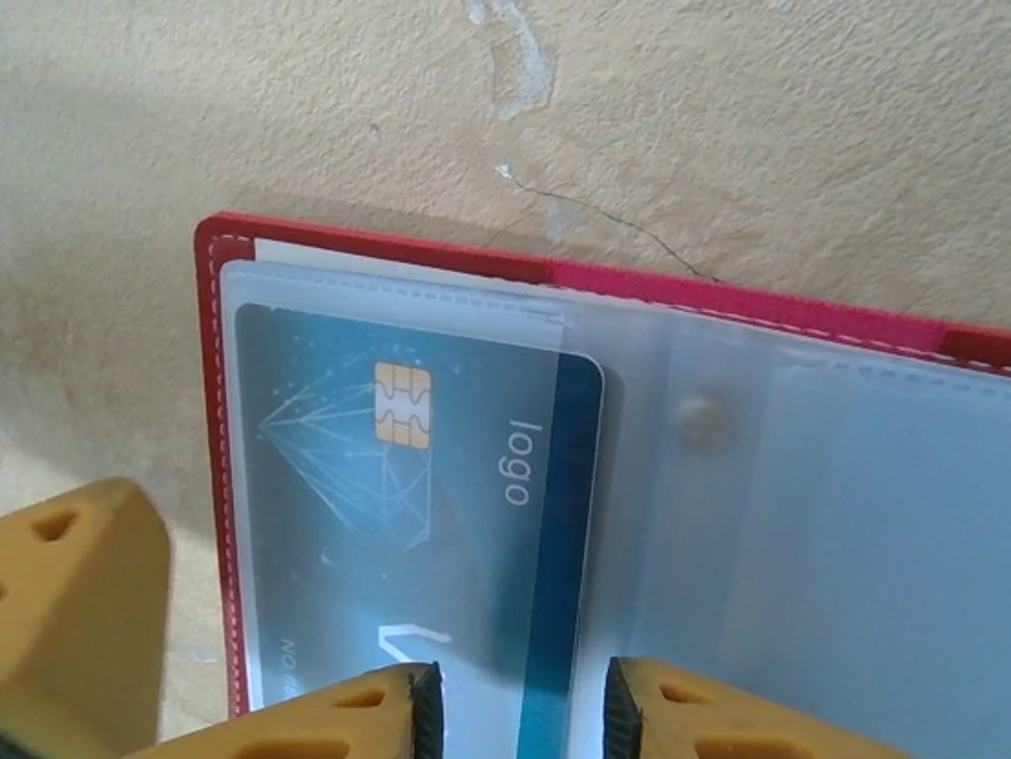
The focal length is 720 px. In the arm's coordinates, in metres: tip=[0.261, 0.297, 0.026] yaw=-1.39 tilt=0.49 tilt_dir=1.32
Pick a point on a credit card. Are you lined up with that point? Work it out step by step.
Credit card: at (411, 509)
Where the gripper would land: (545, 667)
Error right in the picture ≈ -0.020 m
Error up in the picture ≈ 0.021 m
Picture right, in the arm's axes = (cos(yaw), sin(yaw)) = (cos(-1.39), sin(-1.39)) = (0.180, -0.984)
Picture up, in the arm's axes = (-sin(yaw), cos(yaw)) = (0.984, 0.180)
Move = error right × picture right + error up × picture up = -0.020 × (0.180, -0.984) + 0.021 × (0.984, 0.180) = (0.017, 0.023) m
Target = tip + move = (0.261, 0.297) + (0.017, 0.023) = (0.278, 0.320) m
Distance to move = √(0.017² + 0.023²) = 0.029 m
Lined up (within 0.02 m)? 0.029 ≥ 0.02, so no
